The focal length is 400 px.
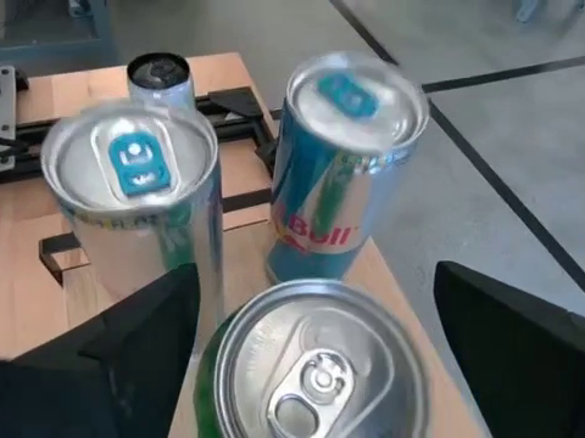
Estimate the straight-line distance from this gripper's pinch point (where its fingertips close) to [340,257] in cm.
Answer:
8.5

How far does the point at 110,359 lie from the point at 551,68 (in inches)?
112.35

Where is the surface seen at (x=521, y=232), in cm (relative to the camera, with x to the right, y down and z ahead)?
(86.2, 5.3, 152.6)

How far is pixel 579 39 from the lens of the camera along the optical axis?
2.539m

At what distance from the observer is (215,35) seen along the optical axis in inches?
80.64

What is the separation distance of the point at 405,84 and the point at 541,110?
2313 millimetres

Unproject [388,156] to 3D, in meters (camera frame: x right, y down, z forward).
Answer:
(0.034, -0.022, 0.143)

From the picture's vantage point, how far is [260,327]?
10.1cm

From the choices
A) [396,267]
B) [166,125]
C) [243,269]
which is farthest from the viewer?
[396,267]

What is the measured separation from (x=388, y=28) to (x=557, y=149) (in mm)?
1119

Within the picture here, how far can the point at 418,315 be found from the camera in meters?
1.260

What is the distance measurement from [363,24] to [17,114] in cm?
219.5

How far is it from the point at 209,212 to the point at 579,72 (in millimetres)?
2887

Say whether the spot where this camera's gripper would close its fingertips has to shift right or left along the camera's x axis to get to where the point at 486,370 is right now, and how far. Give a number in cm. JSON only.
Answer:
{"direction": "right", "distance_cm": 3.4}

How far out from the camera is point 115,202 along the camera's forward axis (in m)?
0.110

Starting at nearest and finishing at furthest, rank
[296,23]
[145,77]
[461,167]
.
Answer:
[145,77], [461,167], [296,23]

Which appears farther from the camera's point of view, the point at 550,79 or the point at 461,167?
the point at 550,79

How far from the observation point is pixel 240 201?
0.251 m

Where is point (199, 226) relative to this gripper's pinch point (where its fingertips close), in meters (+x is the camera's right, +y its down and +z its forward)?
(-0.037, -0.016, 0.022)

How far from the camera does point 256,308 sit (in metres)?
0.102

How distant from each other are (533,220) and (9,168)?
1707mm

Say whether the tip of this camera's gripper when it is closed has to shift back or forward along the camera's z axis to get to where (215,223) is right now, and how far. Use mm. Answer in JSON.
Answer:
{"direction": "forward", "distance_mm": 33}

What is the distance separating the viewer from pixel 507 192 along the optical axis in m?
1.655

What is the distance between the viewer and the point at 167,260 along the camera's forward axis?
0.136 metres

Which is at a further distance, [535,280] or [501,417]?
[535,280]

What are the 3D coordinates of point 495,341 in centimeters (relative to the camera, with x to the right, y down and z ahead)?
(4.0, 2.4, 8.0)
